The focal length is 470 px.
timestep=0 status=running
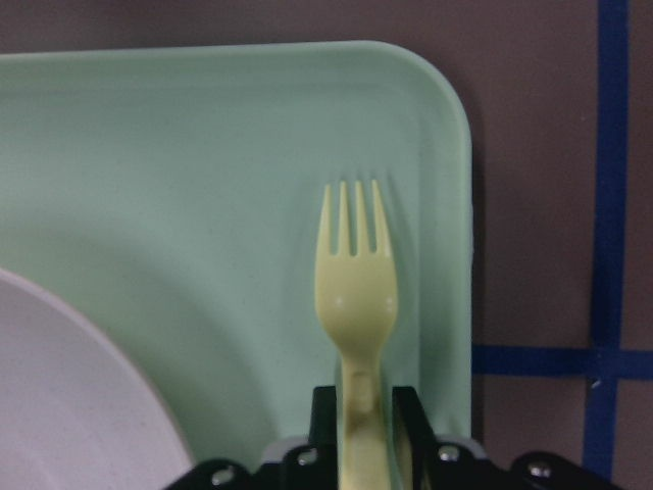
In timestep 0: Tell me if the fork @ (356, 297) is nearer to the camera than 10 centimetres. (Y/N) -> N.
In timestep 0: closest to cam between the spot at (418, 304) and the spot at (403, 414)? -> The nearer to the camera, of the spot at (418, 304) and the spot at (403, 414), is the spot at (403, 414).
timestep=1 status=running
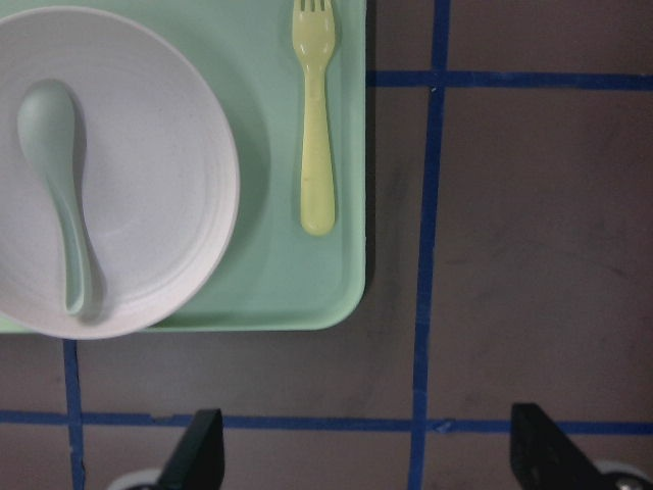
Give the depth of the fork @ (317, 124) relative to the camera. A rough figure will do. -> Measured from the camera, the fork @ (317, 124) is 30 centimetres away.
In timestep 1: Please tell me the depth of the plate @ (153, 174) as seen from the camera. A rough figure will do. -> The camera sees the plate @ (153, 174) at a depth of 30 centimetres.
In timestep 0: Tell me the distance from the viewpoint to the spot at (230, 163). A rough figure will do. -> The image puts the spot at (230, 163) at a depth of 17 centimetres.
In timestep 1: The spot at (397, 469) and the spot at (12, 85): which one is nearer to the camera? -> Between the spot at (397, 469) and the spot at (12, 85), the lens is nearest to the spot at (12, 85).
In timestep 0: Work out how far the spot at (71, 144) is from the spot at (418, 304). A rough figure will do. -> The straight-line distance between the spot at (71, 144) and the spot at (418, 304) is 14 centimetres.
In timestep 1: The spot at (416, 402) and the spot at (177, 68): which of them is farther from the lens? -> Depth comparison of the spot at (416, 402) and the spot at (177, 68): the farther is the spot at (416, 402).
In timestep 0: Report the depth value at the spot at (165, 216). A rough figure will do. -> The spot at (165, 216) sits 17 centimetres from the camera.
